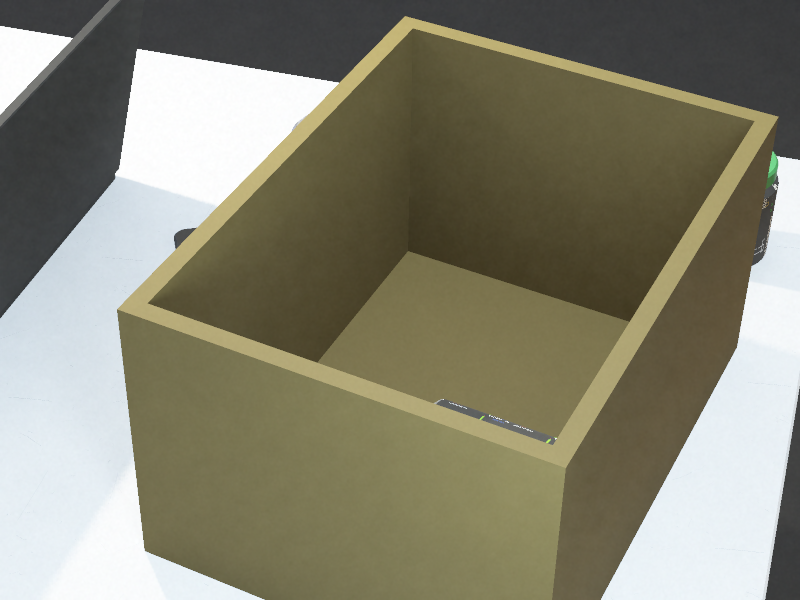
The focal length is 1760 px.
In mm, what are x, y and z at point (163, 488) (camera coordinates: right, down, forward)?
(-158, 126, 1177)

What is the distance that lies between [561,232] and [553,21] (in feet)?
5.625

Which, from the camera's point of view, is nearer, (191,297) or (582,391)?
(191,297)

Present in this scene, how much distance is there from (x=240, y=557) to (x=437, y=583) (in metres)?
0.153

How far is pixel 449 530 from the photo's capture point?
3.501 ft

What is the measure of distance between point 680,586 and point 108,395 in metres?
0.457

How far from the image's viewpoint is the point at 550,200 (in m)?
1.390

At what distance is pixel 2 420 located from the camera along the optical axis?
1.330 m

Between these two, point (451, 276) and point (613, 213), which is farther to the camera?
point (451, 276)

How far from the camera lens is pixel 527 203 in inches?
55.21

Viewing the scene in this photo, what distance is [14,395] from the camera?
1352 millimetres

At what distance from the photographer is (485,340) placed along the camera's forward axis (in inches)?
55.30

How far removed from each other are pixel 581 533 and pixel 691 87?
1922 mm

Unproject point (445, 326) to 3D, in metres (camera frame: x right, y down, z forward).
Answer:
(0.037, 0.021, 1.417)

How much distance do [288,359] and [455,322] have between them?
0.381 metres

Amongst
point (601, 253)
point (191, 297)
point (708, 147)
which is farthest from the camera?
point (601, 253)

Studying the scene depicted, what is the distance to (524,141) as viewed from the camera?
4.487ft

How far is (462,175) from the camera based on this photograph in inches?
55.76

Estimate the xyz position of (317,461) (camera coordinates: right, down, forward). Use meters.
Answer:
(-0.051, 0.100, 1.087)

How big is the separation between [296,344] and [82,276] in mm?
234

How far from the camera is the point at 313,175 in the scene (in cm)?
126.7

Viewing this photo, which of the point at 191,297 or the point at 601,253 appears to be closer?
the point at 191,297

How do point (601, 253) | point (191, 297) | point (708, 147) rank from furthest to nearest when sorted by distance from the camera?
point (601, 253) → point (708, 147) → point (191, 297)
